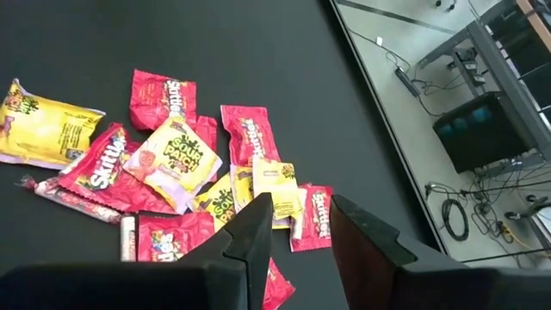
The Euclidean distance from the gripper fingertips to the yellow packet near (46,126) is 10.5 in.
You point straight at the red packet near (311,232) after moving 1.2 in right and 6.3 in down.
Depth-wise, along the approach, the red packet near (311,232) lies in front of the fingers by 7.9 in.
